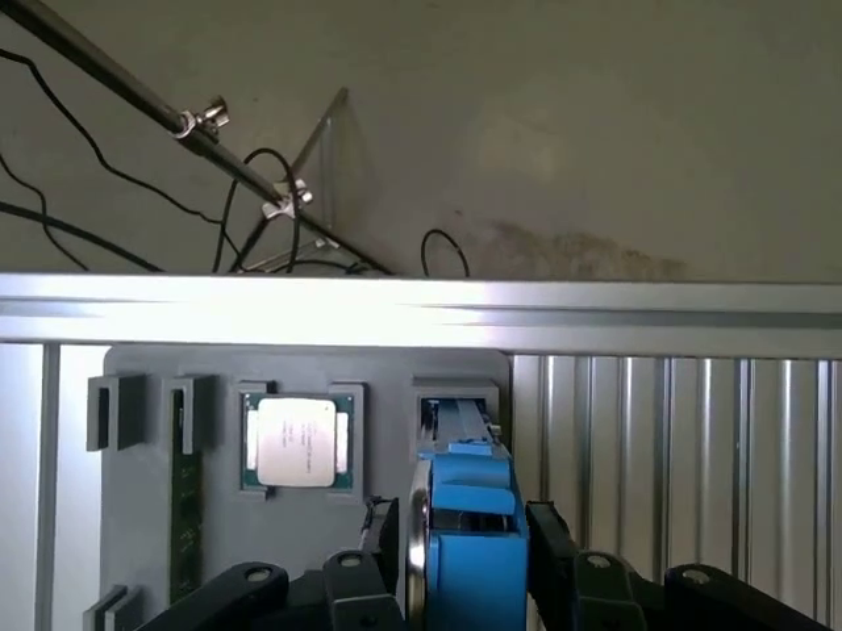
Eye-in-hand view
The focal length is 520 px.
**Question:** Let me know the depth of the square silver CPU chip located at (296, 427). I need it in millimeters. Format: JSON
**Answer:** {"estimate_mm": 246}

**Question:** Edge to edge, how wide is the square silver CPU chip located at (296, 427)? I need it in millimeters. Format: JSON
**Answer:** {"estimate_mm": 38}

